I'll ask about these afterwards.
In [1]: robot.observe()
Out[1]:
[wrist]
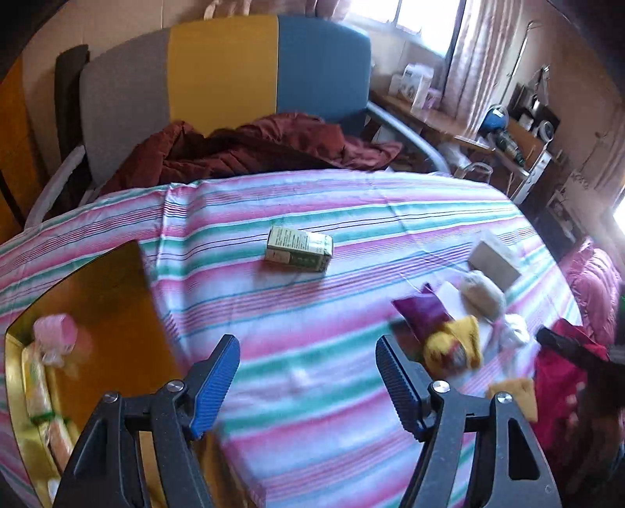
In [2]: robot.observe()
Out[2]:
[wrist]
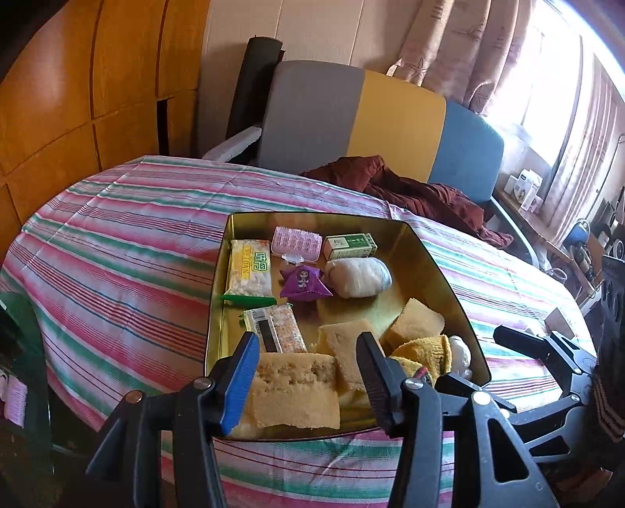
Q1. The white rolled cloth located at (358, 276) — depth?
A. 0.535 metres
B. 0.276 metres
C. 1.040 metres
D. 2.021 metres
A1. B. 0.276 metres

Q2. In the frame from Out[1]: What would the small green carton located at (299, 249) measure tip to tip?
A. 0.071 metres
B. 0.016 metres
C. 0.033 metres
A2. A. 0.071 metres

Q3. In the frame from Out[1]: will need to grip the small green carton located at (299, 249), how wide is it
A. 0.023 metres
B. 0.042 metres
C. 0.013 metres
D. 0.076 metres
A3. B. 0.042 metres

